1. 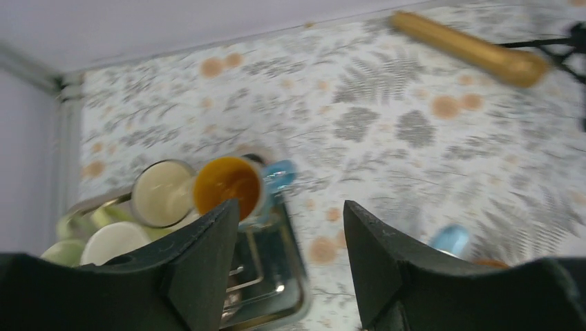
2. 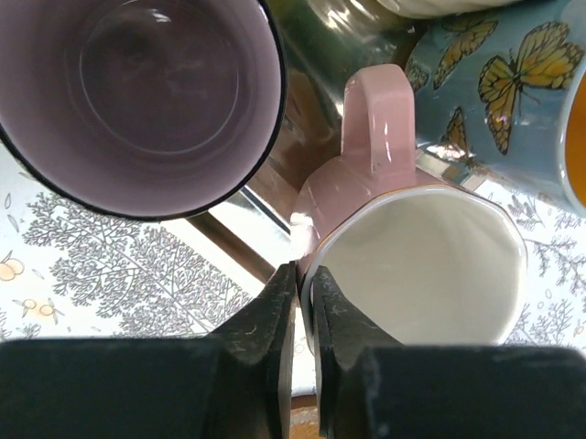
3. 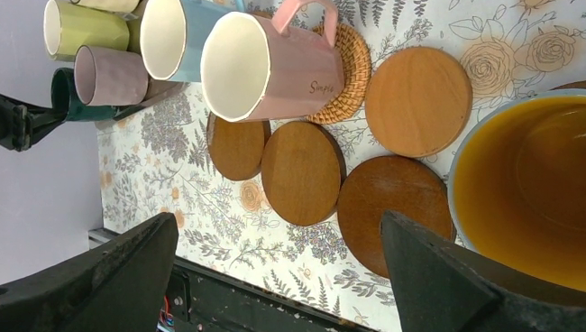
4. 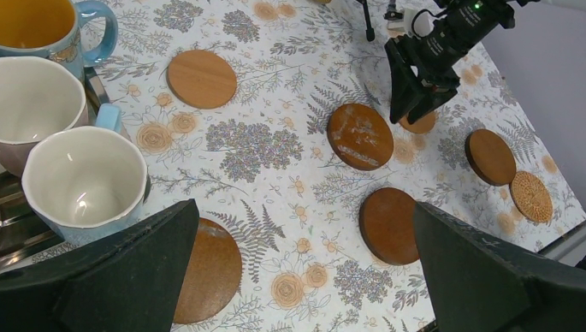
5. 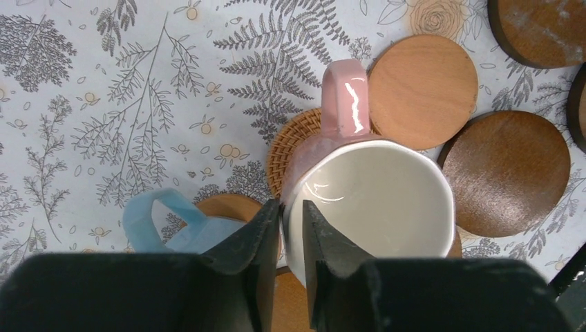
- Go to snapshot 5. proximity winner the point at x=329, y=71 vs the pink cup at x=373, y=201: The point at x=329, y=71.
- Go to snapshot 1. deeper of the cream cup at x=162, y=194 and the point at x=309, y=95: The point at x=309, y=95.
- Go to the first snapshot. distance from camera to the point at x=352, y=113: 18.4 inches.
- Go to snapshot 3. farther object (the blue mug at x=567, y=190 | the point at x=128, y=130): The point at x=128, y=130.
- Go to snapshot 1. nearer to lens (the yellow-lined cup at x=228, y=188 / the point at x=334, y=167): The yellow-lined cup at x=228, y=188.
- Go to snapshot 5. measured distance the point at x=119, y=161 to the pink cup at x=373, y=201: 8.3 inches.
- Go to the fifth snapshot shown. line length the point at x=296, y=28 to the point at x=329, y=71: 4.4 inches.
